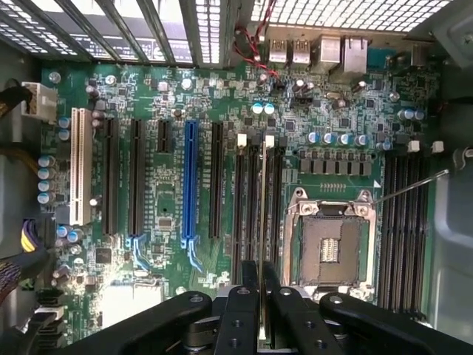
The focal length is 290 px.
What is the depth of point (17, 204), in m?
0.21
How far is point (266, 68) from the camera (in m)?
0.21
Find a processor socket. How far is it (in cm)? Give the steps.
Location: (330, 239)
Endpoints: (283, 236), (374, 241)
Size in the image = √((374 − 283)² + (241 − 236)²) = 91 px
Actual size ≈ 7.8 cm
Distance = focal length × actual size / size in the image = 290 × 7.8 / 91 = 24.9 cm
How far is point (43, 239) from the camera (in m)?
0.21
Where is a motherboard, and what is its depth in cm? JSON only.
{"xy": [163, 222], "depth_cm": 23.1}
